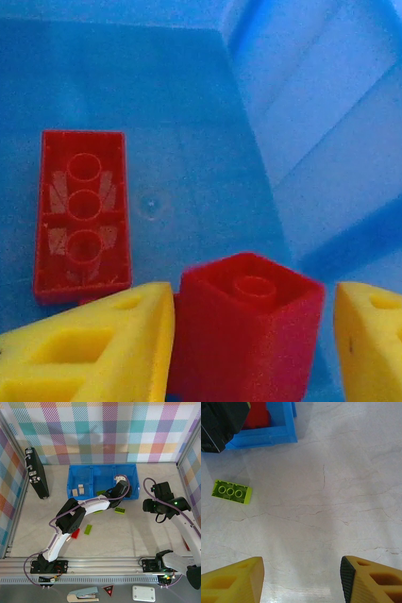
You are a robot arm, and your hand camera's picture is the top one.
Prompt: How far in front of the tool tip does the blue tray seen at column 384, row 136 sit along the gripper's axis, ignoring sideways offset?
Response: approx. 6.4 cm

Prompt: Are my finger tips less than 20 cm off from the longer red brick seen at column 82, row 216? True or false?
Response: true

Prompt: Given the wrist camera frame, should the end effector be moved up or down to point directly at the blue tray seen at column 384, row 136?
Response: up

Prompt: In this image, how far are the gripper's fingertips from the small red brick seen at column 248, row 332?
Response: approx. 1.7 cm

